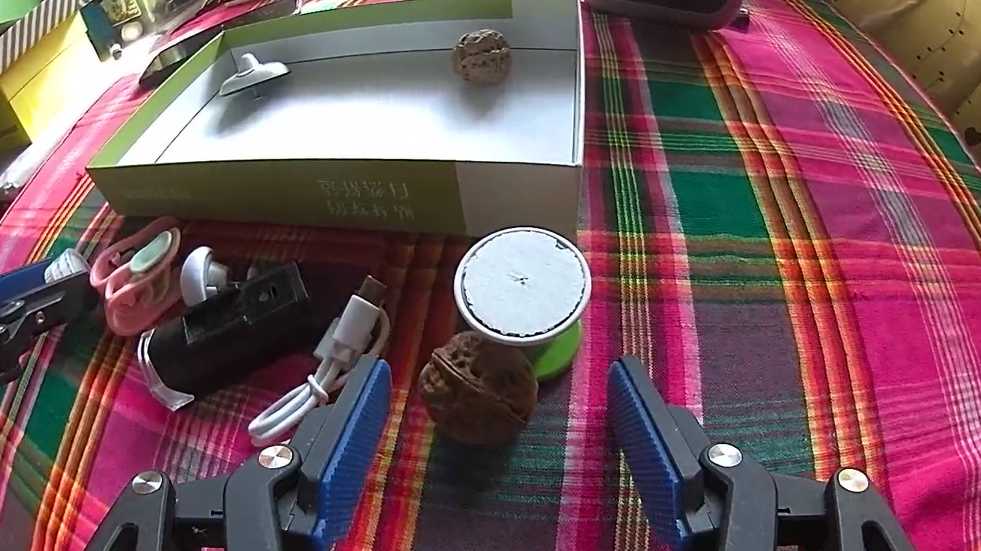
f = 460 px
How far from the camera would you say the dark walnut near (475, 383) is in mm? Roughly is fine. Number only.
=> 105
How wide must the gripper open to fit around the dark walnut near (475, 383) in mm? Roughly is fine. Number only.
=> 29
